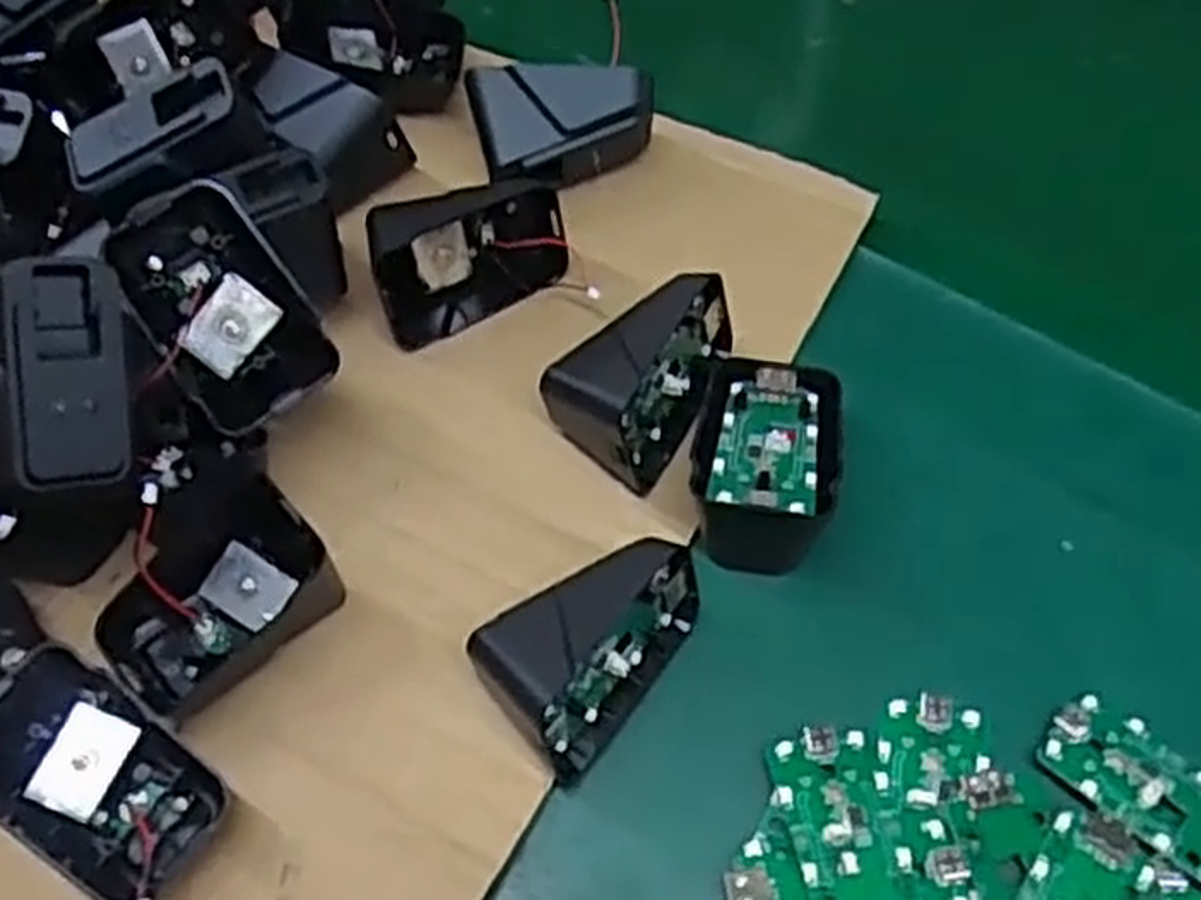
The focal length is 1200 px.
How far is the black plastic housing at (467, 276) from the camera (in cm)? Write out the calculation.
Opposite edges: (374, 283), (567, 243)
Physical size ≈ 6.9 cm
Apparent size = √((567 - 374)² + (283 - 243)²) = 197 px
Depth = focal length × physical size / apparent size = 1200 × 6.9 / 197 = 42.0 cm
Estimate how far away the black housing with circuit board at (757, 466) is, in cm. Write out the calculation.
Opposite edges: (766, 361), (766, 575)
Physical size ≈ 6.8 cm
Apparent size = 575 - 361 = 214 px
Depth = focal length × physical size / apparent size = 1200 × 6.8 / 214 = 38.1 cm
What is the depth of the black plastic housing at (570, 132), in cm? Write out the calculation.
Opposite edges: (470, 112), (653, 112)
Physical size ≈ 6.8 cm
Apparent size = 653 - 470 = 183 px
Depth = focal length × physical size / apparent size = 1200 × 6.8 / 183 = 44.6 cm
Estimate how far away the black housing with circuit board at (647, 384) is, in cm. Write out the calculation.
Opposite edges: (720, 276), (579, 449)
Physical size ≈ 7.4 cm
Apparent size = √((720 - 579)² + (449 - 276)²) = 223 px
Depth = focal length × physical size / apparent size = 1200 × 7.4 / 223 = 39.8 cm
